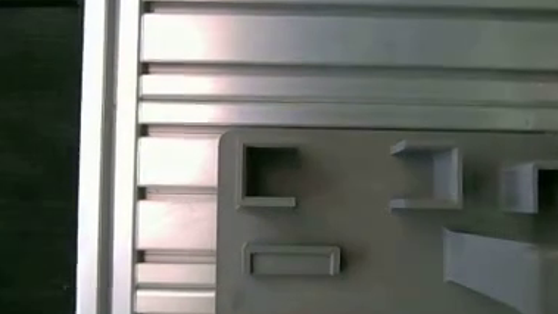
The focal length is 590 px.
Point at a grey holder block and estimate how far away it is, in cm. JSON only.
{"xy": [551, 283], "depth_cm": 22.4}
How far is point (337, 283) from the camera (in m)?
0.363
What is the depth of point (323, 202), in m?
0.365
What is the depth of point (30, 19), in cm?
121.9
